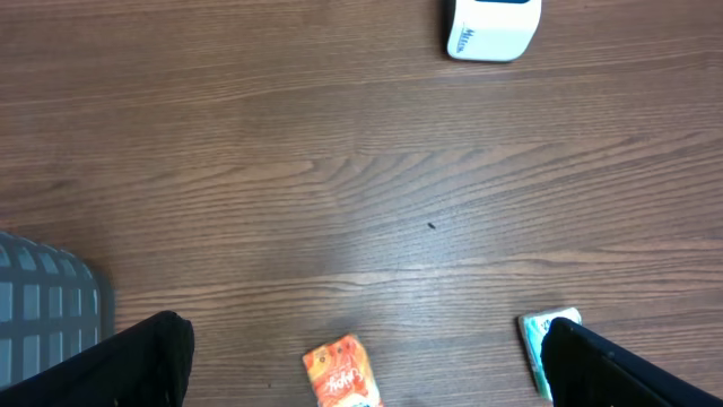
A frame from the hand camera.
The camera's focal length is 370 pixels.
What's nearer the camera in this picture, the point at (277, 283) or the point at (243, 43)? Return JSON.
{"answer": "point at (277, 283)"}
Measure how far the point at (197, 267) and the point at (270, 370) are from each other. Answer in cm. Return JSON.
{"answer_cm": 12.4}
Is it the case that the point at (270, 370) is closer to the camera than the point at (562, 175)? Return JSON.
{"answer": true}
